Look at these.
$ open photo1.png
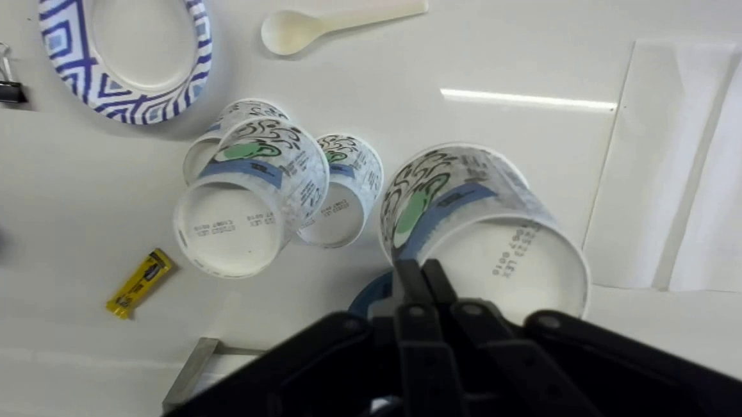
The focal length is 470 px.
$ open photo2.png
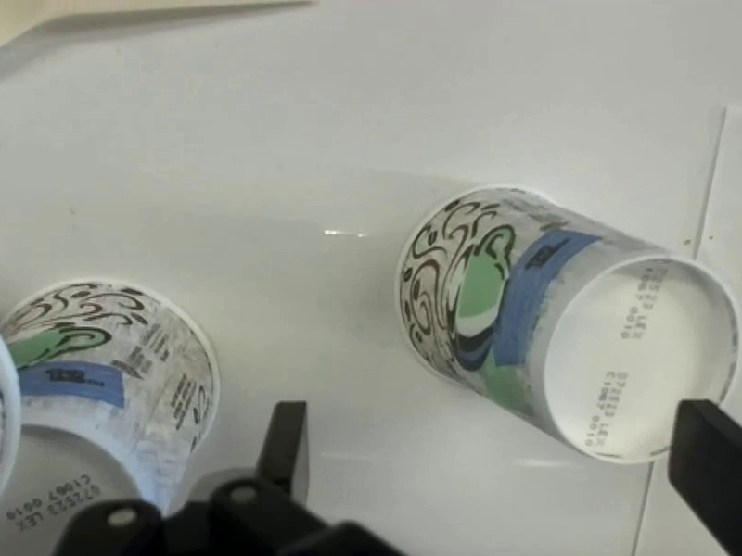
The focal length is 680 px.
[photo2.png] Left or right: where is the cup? right
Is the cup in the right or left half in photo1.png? left
